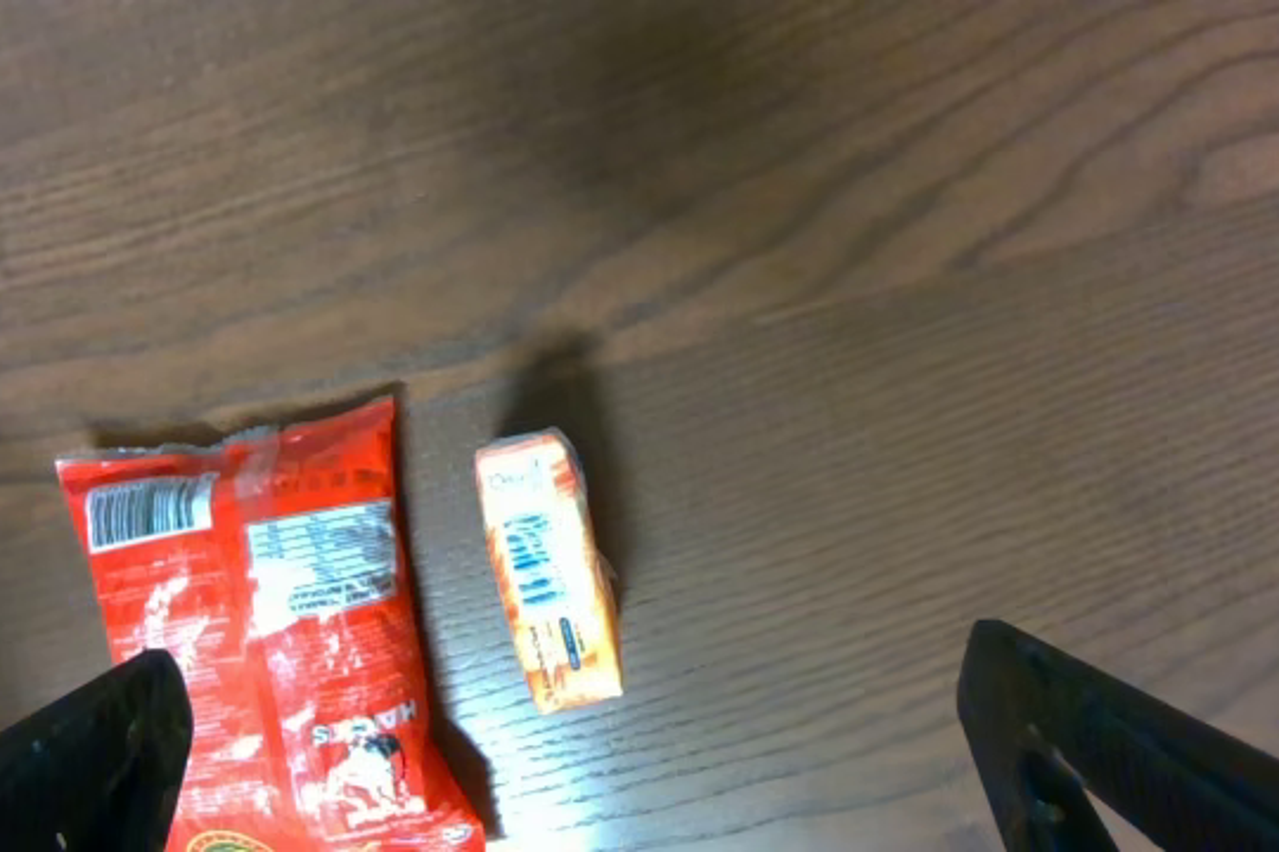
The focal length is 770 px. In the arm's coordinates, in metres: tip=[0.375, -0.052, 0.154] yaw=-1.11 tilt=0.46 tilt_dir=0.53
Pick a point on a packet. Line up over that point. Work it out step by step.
Packet: pixel (548, 564)
Going straight down, the gripper lands at: (570, 564)
Offset right in the image: about -0.005 m
Offset up in the image: about 0.000 m
Image right, in the arm's axes = (cos(yaw), sin(yaw)) = (cos(-1.11), sin(-1.11)) = (0.445, -0.896)
Image up, in the arm's axes = (-sin(yaw), cos(yaw)) = (0.896, 0.445)
Move = offset right * image right + offset up * image up = -0.005 * (0.445, -0.896) + 0.000 * (0.896, 0.445) = (-0.002, 0.004) m
Goal = tip + move = (0.375, -0.052) + (-0.002, 0.004) = (0.373, -0.048) m
Distance to move = sqrt((-0.002)^2 + 0.004^2) = 0.004 m
Lined up to begin with (within 0.02 m)? 0.004 < 0.02, so yes
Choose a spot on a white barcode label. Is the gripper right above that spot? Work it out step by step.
White barcode label: pixel (143, 510)
Going straight down, the gripper lands at: (570, 564)
Offset right in the image: about -0.132 m
Offset up in the image: about 0.012 m
Image right, in the arm's axes = (cos(yaw), sin(yaw)) = (cos(-1.11), sin(-1.11)) = (0.445, -0.896)
Image up, in the arm's axes = (-sin(yaw), cos(yaw)) = (0.896, 0.445)
Move = offset right * image right + offset up * image up = -0.132 * (0.445, -0.896) + 0.012 * (0.896, 0.445) = (-0.048, 0.124) m
Goal = tip + move = (0.375, -0.052) + (-0.048, 0.124) = (0.327, 0.072) m
Distance to move = sqrt((-0.048)^2 + 0.124^2) = 0.133 m
Lined up (within 0.02 m)? 0.133 >= 0.02, so no
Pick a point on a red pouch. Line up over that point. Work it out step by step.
Red pouch: pixel (238, 533)
Going straight down, the gripper lands at: (570, 564)
Offset right in the image: about -0.100 m
Offset up in the image: about 0.005 m
Image right, in the arm's axes = (cos(yaw), sin(yaw)) = (cos(-1.11), sin(-1.11)) = (0.445, -0.896)
Image up, in the arm's axes = (-sin(yaw), cos(yaw)) = (0.896, 0.445)
Move = offset right * image right + offset up * image up = -0.100 * (0.445, -0.896) + 0.005 * (0.896, 0.445) = (-0.040, 0.092) m
Goal = tip + move = (0.375, -0.052) + (-0.040, 0.092) = (0.335, 0.040) m
Distance to move = sqrt((-0.040)^2 + 0.092^2) = 0.100 m
Lined up to begin with (within 0.02 m)? 0.100 >= 0.02, so no
